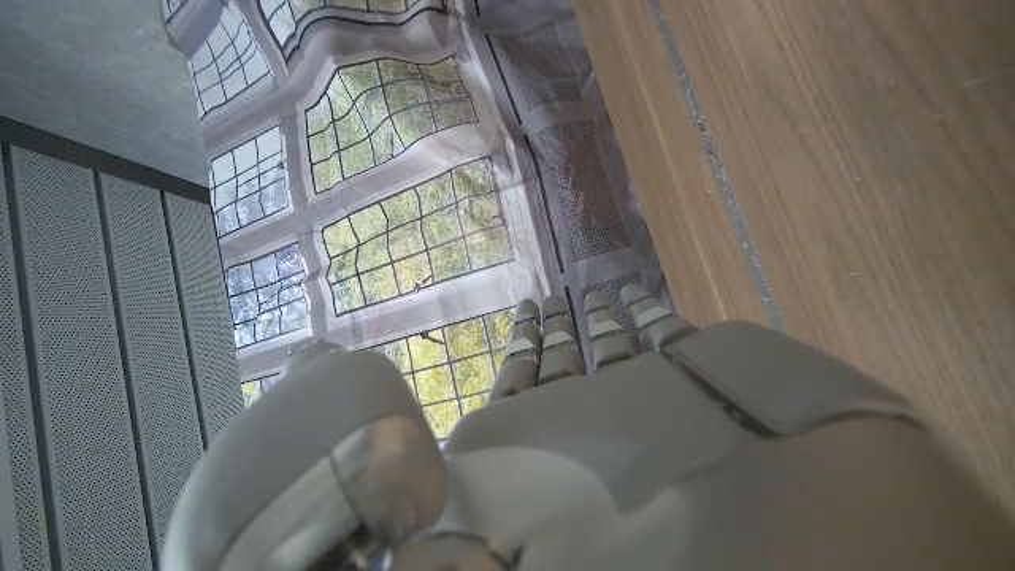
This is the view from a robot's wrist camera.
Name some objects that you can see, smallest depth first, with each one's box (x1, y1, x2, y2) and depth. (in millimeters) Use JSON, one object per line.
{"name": "brown wooden panel", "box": [574, 2, 768, 325], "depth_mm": 400}
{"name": "grey perforated metal panel", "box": [580, 273, 642, 351], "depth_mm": 542}
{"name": "grey perforated metal panel", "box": [539, 122, 630, 260], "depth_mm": 550}
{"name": "grey perforated metal panel", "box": [498, 22, 580, 109], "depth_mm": 606}
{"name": "window print curtain", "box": [165, 0, 668, 439], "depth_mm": 607}
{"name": "grey perforated metal panel", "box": [102, 174, 203, 547], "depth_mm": 1124}
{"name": "grey perforated metal panel", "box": [165, 195, 243, 441], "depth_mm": 1352}

